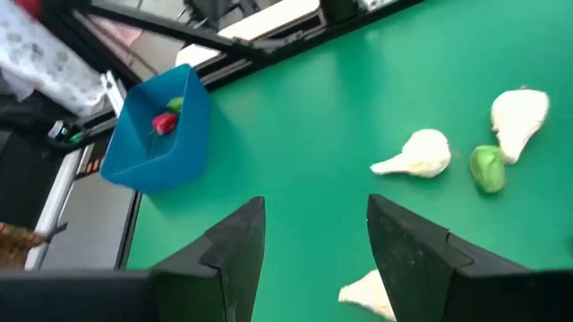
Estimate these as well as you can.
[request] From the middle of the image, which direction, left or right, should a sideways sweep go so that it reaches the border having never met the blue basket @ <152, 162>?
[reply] right
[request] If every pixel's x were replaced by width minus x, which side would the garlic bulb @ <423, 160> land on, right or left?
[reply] left
